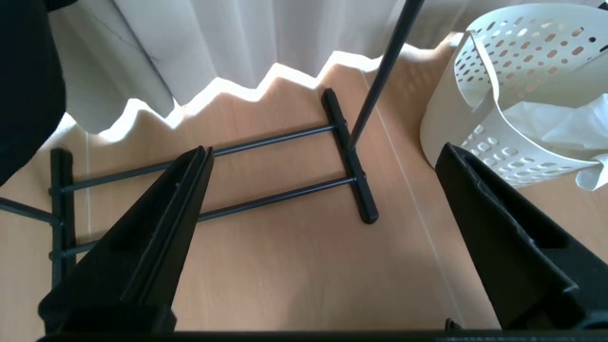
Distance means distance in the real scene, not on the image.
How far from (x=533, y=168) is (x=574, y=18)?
399 millimetres

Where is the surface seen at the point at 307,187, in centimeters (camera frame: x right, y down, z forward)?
(1.8, 4.6, 85.1)

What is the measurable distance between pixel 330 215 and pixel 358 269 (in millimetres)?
157

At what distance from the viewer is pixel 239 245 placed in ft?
2.631

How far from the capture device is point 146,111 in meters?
0.932

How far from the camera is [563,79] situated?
31.74 inches

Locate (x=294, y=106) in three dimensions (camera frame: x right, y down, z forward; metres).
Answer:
(-0.021, -0.198, 0.965)

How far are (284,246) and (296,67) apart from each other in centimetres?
53.1

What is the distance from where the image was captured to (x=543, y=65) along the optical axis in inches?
32.45

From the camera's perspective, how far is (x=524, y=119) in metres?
0.774

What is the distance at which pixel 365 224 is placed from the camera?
83.7 centimetres

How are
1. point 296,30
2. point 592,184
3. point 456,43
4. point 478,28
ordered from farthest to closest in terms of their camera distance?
point 456,43 > point 296,30 > point 478,28 > point 592,184

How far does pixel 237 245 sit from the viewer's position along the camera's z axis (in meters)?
0.802

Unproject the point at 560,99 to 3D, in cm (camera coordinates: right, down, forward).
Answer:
(68.9, -19.0, 81.7)

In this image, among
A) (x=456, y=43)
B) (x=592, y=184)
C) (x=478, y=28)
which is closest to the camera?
(x=592, y=184)

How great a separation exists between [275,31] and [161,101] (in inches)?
14.07

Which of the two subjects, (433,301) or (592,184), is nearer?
(592,184)

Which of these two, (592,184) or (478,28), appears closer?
(592,184)

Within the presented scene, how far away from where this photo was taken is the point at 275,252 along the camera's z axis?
0.800m

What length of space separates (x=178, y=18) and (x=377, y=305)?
814 millimetres

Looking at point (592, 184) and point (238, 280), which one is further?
point (238, 280)

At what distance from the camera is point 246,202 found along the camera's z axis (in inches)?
32.87

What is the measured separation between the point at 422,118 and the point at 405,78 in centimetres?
15.7
